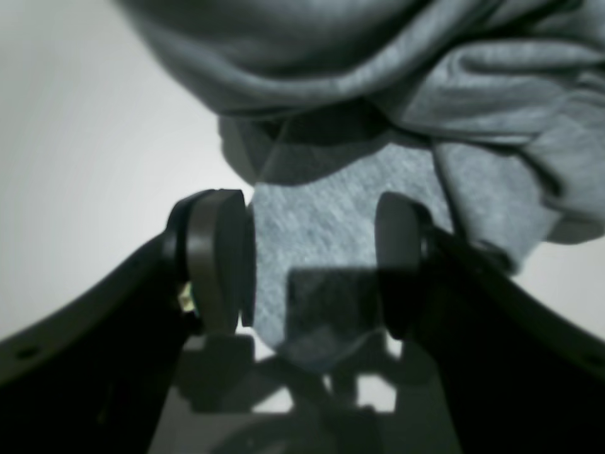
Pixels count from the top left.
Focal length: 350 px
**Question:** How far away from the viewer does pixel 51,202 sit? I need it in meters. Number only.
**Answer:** 0.129

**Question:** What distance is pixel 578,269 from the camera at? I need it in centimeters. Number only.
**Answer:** 12.9

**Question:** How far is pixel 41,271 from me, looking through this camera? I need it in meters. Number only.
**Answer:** 0.126

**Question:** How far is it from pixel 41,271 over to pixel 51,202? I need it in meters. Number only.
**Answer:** 0.026

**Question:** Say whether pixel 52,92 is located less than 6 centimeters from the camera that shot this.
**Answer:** No

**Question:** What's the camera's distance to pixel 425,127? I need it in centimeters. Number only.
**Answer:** 11.4

